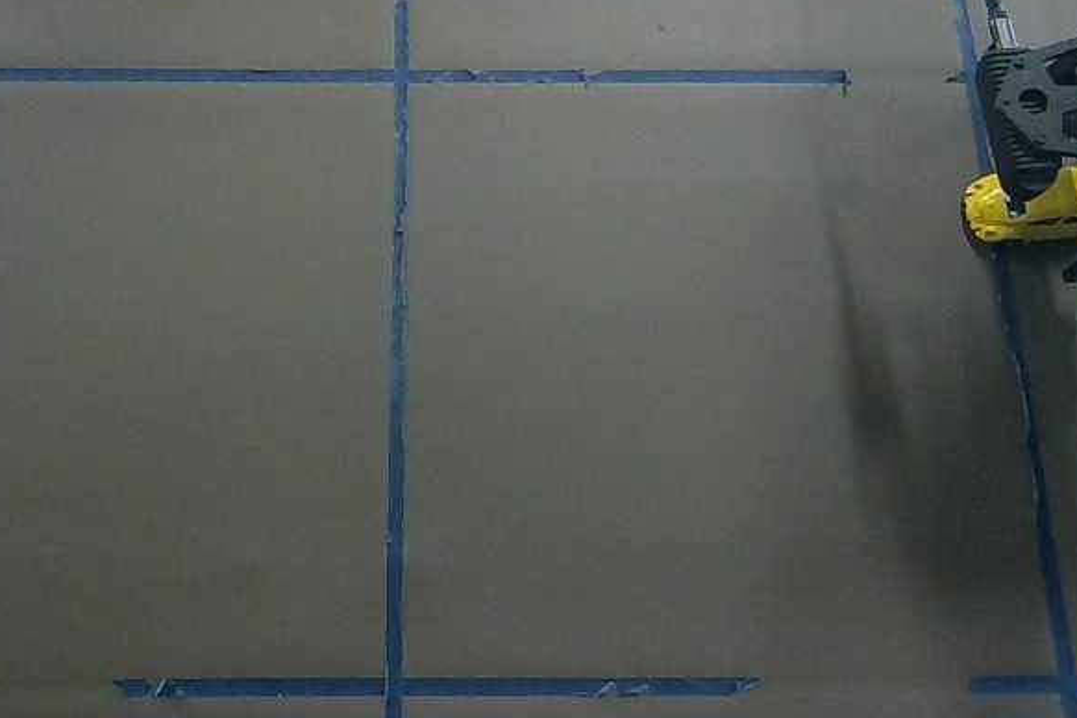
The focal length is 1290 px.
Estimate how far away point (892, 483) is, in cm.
79.9
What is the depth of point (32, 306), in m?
0.837
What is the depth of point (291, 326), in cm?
83.3
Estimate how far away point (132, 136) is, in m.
0.884
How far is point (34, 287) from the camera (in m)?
0.840
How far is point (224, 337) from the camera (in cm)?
83.0
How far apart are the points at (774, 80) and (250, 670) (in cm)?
51.9
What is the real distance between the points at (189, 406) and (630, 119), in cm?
35.2
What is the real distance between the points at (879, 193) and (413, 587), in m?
0.404
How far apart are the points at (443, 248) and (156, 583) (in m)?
0.276
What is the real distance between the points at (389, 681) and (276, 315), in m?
0.236
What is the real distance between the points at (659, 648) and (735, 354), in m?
0.189
